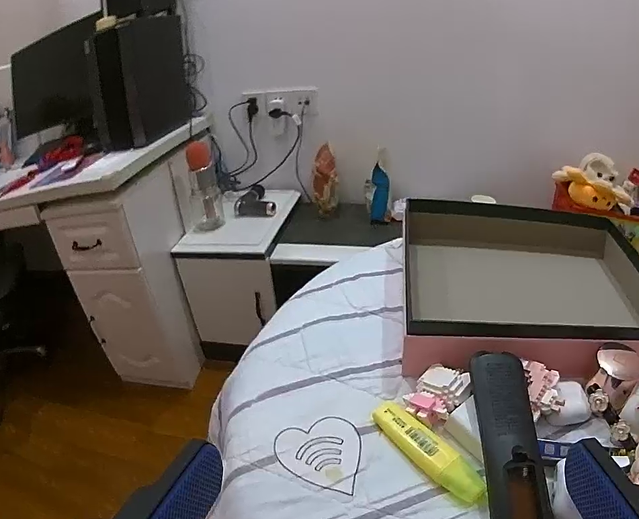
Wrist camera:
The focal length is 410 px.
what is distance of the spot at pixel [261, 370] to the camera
About 35.6 cm
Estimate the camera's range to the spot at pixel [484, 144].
About 119.4 cm
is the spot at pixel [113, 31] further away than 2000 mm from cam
No
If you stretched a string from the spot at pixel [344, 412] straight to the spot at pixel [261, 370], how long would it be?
About 8.9 cm
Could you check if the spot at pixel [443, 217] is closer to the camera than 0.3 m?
No
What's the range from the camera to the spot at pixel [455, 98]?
About 114.6 cm
